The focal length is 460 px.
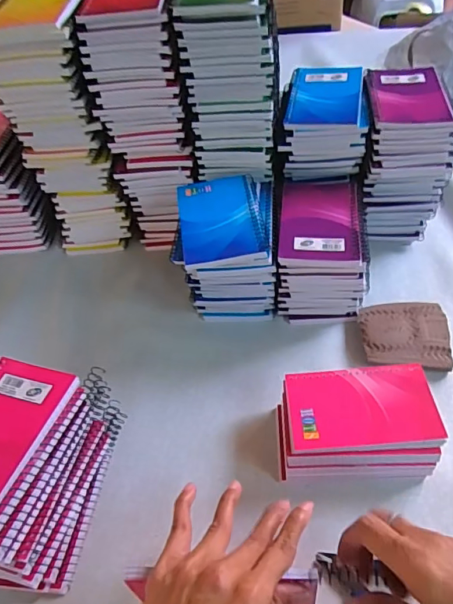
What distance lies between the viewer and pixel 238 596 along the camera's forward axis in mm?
259

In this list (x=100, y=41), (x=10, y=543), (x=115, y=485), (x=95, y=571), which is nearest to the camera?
(x=10, y=543)

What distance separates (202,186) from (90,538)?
376mm

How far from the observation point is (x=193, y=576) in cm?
27.5

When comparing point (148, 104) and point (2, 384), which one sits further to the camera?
point (148, 104)

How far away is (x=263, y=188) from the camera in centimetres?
54.6

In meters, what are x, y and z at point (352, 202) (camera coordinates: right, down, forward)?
(0.139, -0.109, 0.513)

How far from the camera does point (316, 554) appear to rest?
374 mm

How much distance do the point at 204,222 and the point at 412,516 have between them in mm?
344

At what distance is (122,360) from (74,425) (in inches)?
5.71

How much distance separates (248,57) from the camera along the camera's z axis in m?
0.475

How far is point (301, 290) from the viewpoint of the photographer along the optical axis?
50.6 cm

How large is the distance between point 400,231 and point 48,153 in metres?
0.454

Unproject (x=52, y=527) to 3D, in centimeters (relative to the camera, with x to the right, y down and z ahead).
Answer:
(-14.2, 18.5, 37.8)

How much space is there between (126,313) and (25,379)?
0.187 m

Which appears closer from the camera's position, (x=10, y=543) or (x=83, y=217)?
(x=10, y=543)

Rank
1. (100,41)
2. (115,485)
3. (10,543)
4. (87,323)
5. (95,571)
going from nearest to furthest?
(10,543) < (95,571) < (115,485) < (100,41) < (87,323)

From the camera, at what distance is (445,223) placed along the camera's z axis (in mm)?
625

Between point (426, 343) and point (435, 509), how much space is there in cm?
16.9

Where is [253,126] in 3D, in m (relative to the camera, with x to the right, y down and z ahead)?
(0.031, -0.195, 0.526)

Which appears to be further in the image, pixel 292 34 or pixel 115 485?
pixel 292 34

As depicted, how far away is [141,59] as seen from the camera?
486 mm

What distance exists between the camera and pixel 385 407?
0.408 m
